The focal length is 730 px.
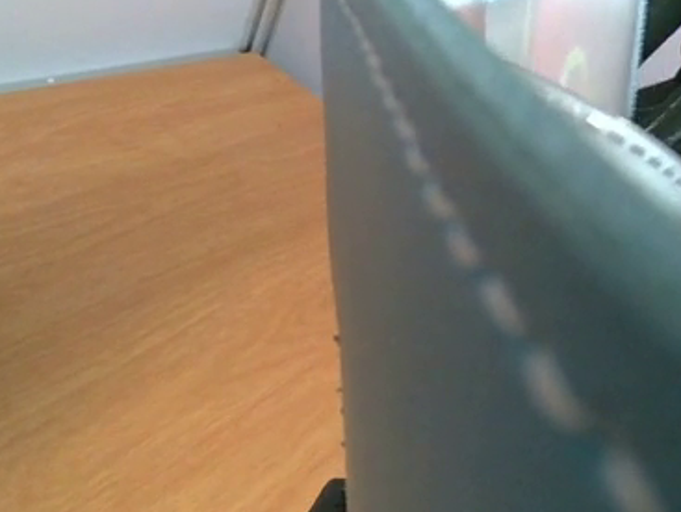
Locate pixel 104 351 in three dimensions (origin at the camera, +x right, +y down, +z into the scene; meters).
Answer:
(-0.159, 0.065, 0.501)

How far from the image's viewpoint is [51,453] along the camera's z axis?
432 mm

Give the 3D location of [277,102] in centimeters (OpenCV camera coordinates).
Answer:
(-7.3, -17.9, 85.9)

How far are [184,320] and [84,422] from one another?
11.6 centimetres

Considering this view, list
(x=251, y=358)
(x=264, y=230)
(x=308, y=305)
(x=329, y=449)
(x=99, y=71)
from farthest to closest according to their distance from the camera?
1. (x=99, y=71)
2. (x=264, y=230)
3. (x=308, y=305)
4. (x=251, y=358)
5. (x=329, y=449)

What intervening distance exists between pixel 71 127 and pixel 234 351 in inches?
11.46

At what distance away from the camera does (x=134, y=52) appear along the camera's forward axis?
831 millimetres

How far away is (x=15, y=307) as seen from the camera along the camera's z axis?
50.5cm

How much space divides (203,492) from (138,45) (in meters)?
0.561

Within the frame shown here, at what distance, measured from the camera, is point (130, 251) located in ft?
1.915

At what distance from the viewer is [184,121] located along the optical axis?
29.88 inches

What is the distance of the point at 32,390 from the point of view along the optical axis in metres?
0.460

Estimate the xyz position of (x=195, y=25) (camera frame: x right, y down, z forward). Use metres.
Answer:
(-0.172, -0.276, 0.878)

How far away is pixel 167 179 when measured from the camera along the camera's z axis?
26.50 inches

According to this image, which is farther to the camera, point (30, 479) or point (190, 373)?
point (190, 373)

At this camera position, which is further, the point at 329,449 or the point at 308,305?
the point at 308,305

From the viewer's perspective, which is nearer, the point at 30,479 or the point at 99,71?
the point at 30,479

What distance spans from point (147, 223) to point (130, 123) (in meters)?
0.154

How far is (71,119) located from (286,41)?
0.346 m

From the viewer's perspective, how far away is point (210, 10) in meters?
0.881

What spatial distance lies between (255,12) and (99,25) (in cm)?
23.3

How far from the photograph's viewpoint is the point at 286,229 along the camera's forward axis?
26.70 inches

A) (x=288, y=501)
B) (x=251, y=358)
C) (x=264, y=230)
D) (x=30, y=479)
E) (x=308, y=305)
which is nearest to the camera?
(x=30, y=479)
